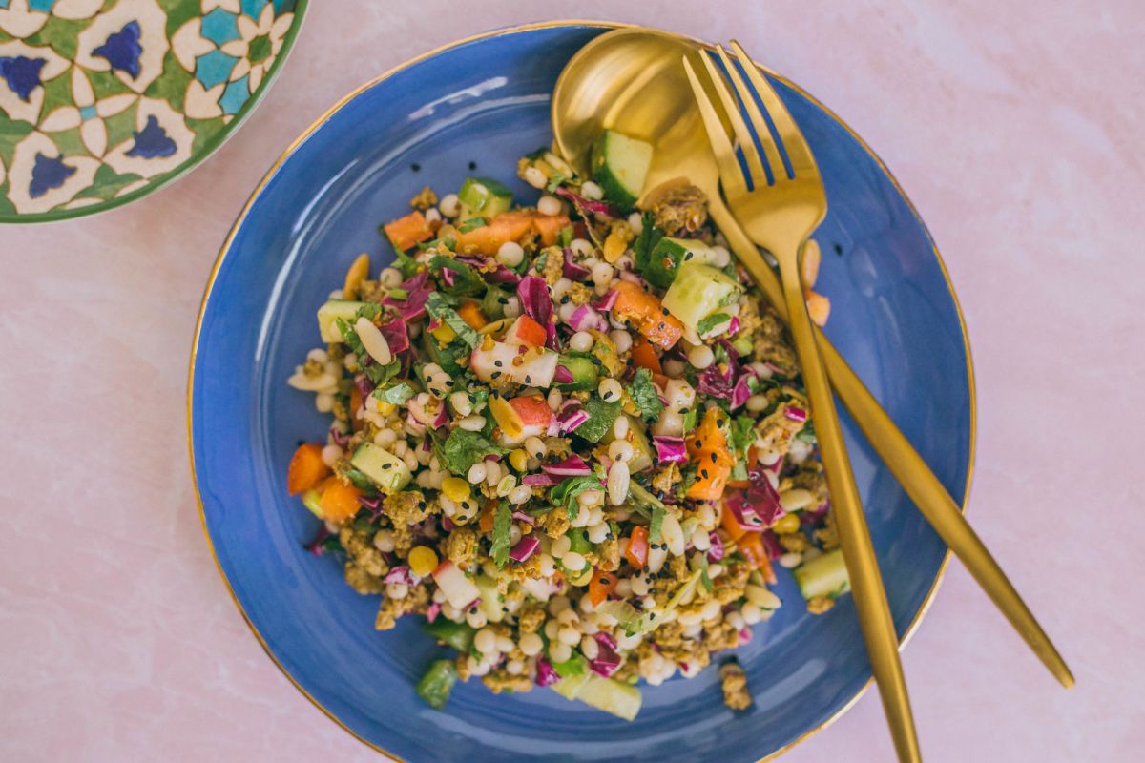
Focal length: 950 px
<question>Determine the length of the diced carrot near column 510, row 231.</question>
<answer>3 cm</answer>
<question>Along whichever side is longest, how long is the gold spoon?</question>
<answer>21 cm</answer>
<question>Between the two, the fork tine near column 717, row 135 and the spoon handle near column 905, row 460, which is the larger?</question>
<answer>the spoon handle</answer>
